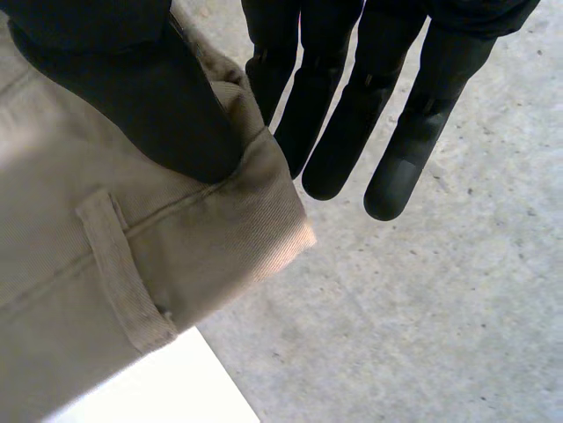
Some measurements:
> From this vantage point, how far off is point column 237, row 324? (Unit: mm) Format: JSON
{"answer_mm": 712}
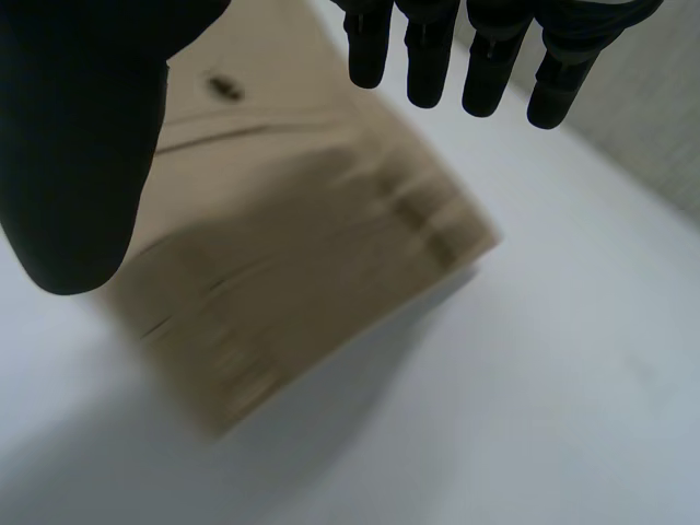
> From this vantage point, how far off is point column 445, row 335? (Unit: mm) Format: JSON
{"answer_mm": 213}
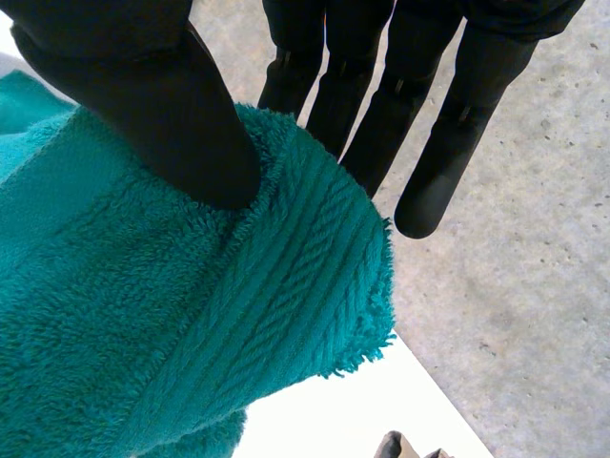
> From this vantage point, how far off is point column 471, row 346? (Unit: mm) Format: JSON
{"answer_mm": 620}
